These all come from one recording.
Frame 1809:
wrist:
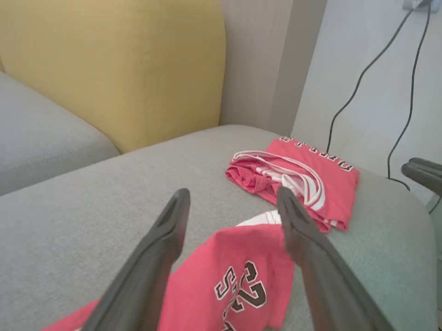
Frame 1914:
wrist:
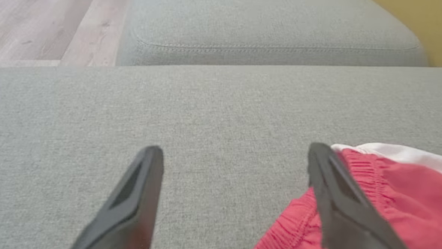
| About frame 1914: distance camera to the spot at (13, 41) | 134.7 cm |
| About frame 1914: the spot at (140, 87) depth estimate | 38.8 cm |
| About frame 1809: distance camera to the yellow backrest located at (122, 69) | 50.3 cm |
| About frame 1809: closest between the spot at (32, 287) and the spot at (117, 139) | the spot at (32, 287) |
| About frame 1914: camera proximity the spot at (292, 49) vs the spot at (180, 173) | the spot at (180, 173) |
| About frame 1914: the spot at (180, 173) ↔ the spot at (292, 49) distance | 39.7 cm |
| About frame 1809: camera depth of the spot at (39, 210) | 25.8 cm |
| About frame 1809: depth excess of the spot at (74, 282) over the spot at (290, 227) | 10.3 cm |
